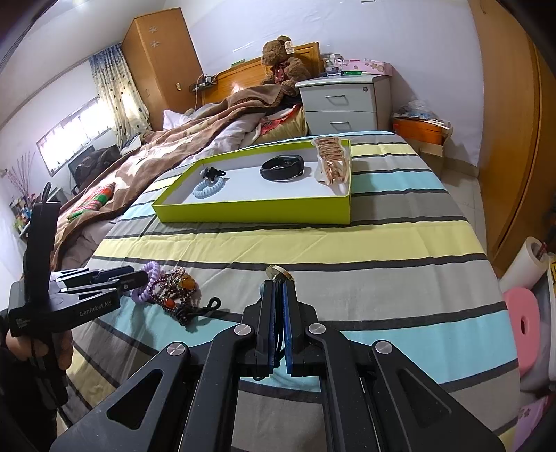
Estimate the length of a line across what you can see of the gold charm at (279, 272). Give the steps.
Real size ≈ 1.5 cm
Opposite edges: (265, 272), (289, 273)
Apparent size = √((289 - 265)² + (273 - 272)²) = 24 px
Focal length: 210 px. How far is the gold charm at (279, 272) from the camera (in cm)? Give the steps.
Depth = focal length × real size / apparent size = 210 × 1.5 / 24 = 13.1 cm
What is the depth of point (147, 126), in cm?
216.3
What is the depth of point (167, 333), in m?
0.160
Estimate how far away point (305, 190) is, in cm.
26.3
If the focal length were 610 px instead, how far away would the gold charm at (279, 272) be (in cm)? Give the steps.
Depth = focal length × real size / apparent size = 610 × 1.5 / 24 = 38.1 cm
